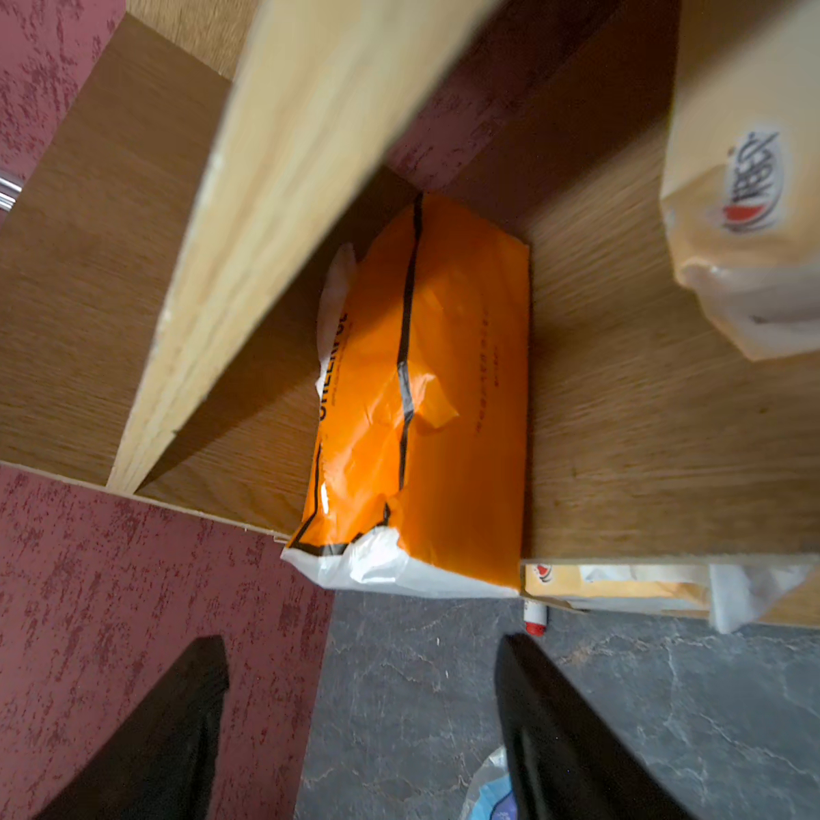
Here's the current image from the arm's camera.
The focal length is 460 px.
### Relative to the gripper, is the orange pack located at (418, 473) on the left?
Nope

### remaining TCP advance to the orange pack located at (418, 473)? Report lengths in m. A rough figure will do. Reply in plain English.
The orange pack located at (418, 473) lies ahead of the gripper tips, along the gripper axis, by 0.07m.

